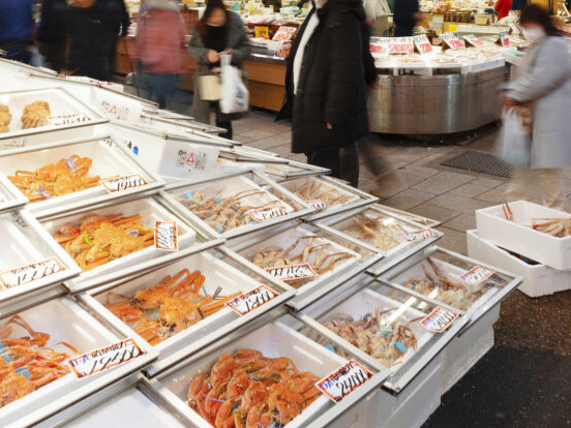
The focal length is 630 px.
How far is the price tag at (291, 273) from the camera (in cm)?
268.2
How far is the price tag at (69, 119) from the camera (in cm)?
315.4
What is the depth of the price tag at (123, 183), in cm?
272.1
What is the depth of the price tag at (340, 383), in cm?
213.3
